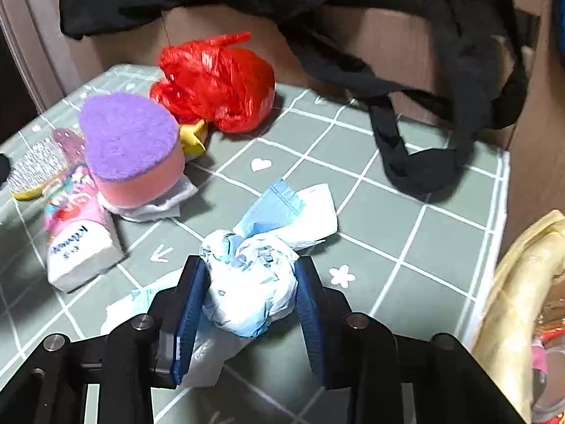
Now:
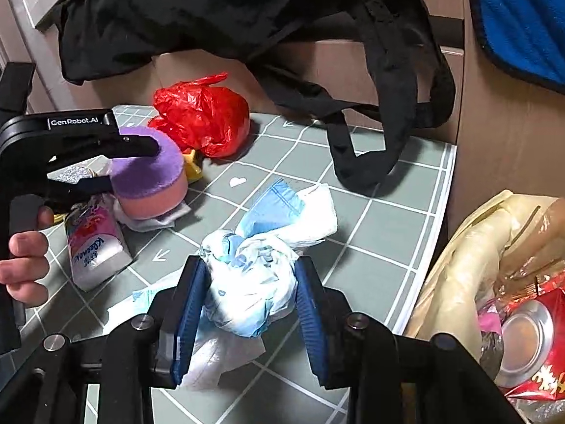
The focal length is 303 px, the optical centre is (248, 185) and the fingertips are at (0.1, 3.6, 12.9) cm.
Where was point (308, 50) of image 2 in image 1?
[353, 18]
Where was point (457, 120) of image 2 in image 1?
[515, 124]
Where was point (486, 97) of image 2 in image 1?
[548, 103]
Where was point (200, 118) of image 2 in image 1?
[215, 84]
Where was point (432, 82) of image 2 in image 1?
[508, 78]
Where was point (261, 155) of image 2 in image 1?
[288, 135]
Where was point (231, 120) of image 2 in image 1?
[254, 90]
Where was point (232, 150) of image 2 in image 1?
[253, 125]
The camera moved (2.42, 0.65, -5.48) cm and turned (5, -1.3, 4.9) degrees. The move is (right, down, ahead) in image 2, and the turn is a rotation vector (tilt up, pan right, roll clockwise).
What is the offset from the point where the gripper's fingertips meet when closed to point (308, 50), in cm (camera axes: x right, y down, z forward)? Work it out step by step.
Same point in image 1: (353, 18)
Lens distortion: too large to triangulate
Depth: about 28.5 cm
Right of the camera: about 6.1 cm
Down from the camera: about -13.8 cm
From the fingertips = (right, down, depth) - fingertips = (6.1, -13.8, 28.5) - (0.1, 3.6, 12.9) = (6.0, -17.4, 15.6) cm
Between the fingers? no
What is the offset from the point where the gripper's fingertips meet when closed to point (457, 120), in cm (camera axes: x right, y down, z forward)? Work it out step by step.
Same point in image 1: (515, 124)
Lens distortion: too large to triangulate
Depth: about 22.4 cm
Right of the camera: about 19.2 cm
Down from the camera: about -5.9 cm
From the fingertips = (right, down, depth) - fingertips = (19.2, -5.9, 22.4) - (0.1, 3.6, 12.9) = (19.1, -9.5, 9.5) cm
Between the fingers? no
